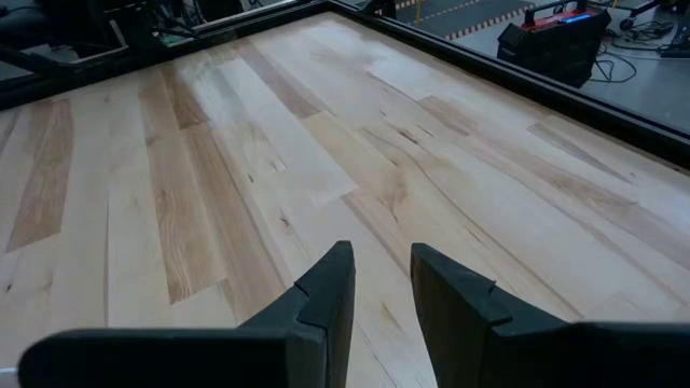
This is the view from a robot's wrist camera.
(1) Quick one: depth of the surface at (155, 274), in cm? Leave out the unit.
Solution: 27.6
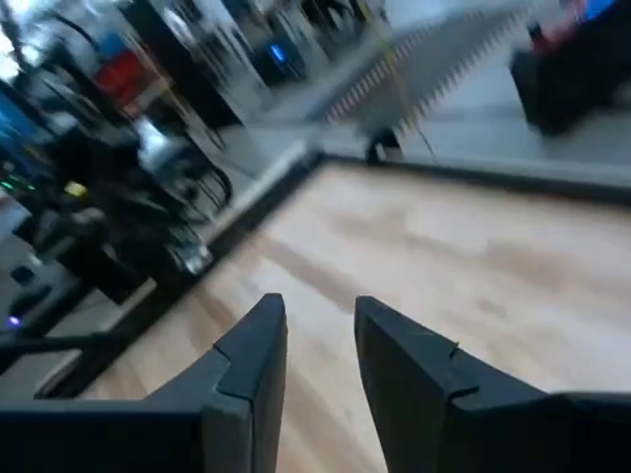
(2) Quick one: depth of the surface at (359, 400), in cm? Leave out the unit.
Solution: 41.1
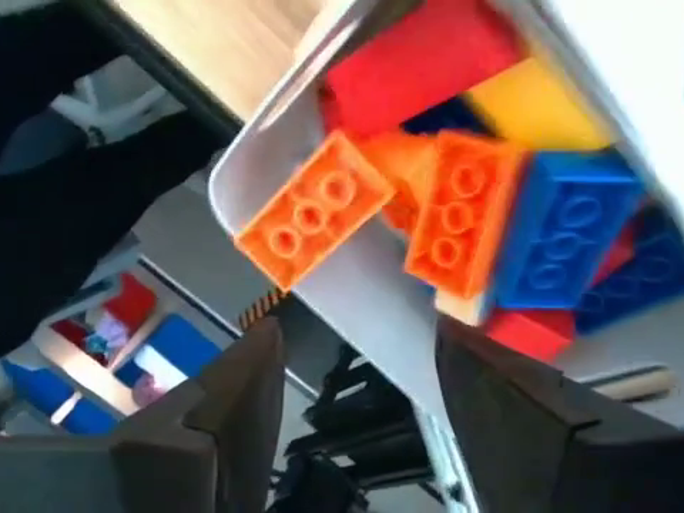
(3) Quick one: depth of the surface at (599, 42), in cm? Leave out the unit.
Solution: 13.7
